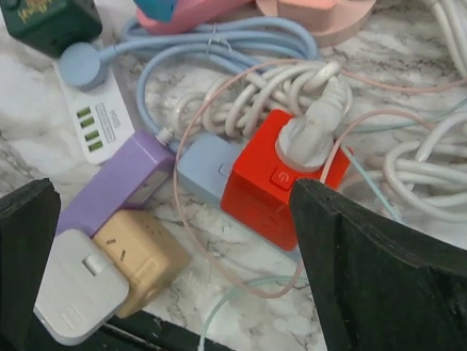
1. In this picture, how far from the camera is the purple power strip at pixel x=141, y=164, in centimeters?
I'd estimate 30.7 cm.
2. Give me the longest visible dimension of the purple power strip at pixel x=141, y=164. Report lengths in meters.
My estimate is 0.086 m.
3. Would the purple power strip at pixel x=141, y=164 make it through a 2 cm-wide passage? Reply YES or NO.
NO.
